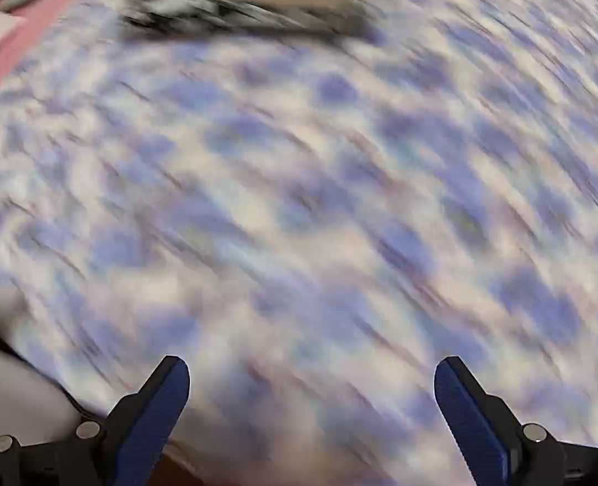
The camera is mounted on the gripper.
The surface at (543, 173) is at a depth of 25.7cm.
Measured in 3D, the distance from the surface at (389, 247) to the surface at (340, 413) is 12.3cm.
The range from the camera to the surface at (389, 247) is 24.1cm.
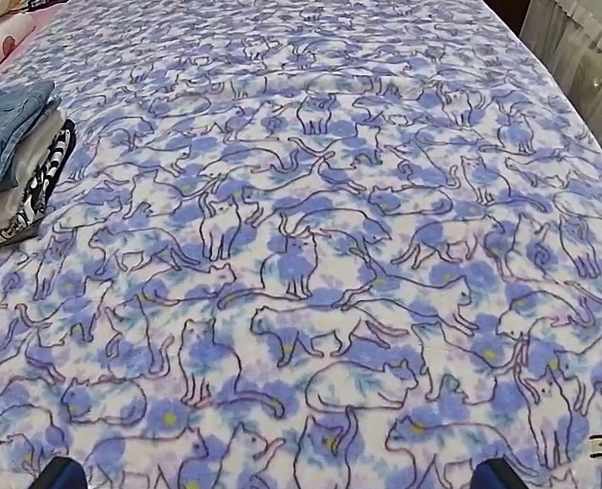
The surface at (310, 443) is at a depth of 41.0cm.
Measured in 3D, the distance from the surface at (496, 285) to the surface at (326, 48) is 67.0cm.
The range from the camera to the surface at (496, 285) is 52.8cm.
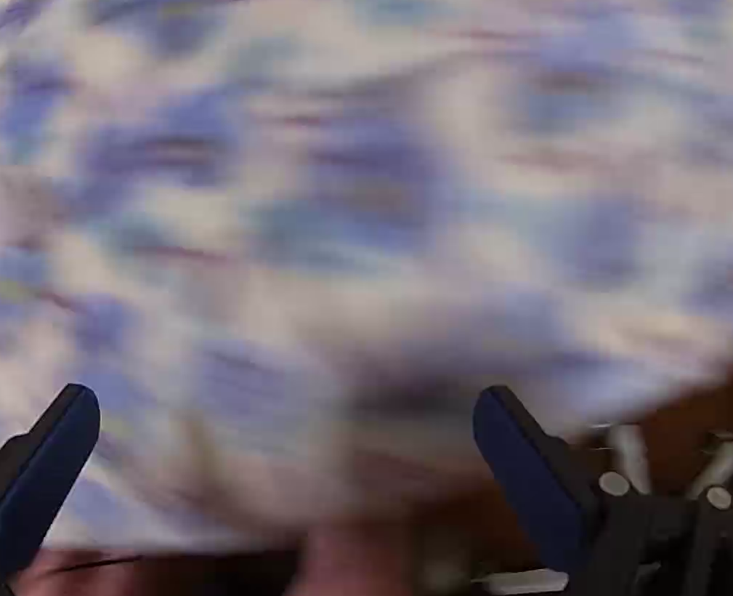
The surface at (40, 56) is at a depth of 14.5cm.
Measured in 3D, the distance from the surface at (213, 230) to the surface at (205, 377) is 5.6cm.
The range from the camera to the surface at (205, 377) is 15.9cm.
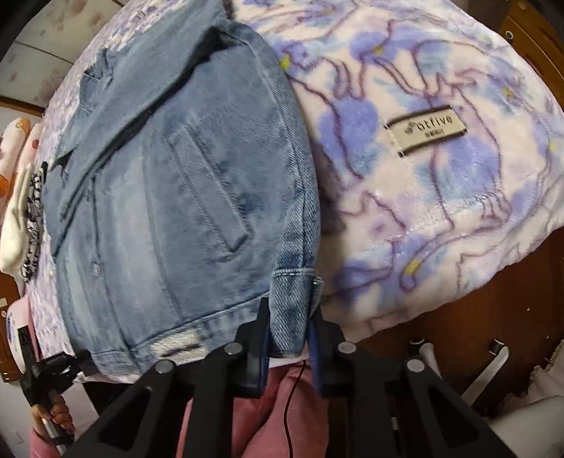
The surface at (355, 166) is at a depth of 13.2cm.
Measured in 3D, the distance from the surface at (419, 72) to the surface at (347, 360) is 18.4cm.
The range from the camera to the surface at (261, 241) is 15.5cm.
